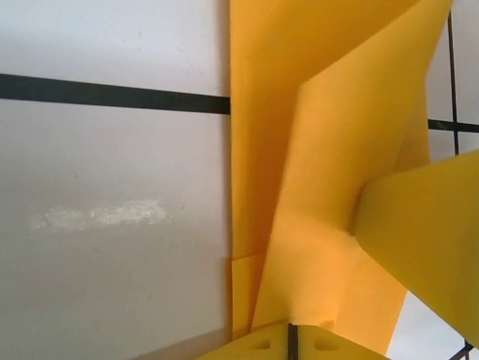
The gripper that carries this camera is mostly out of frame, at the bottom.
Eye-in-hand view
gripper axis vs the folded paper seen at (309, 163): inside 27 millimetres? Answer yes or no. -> no
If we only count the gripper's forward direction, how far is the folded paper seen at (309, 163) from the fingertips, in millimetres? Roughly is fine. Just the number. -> 12
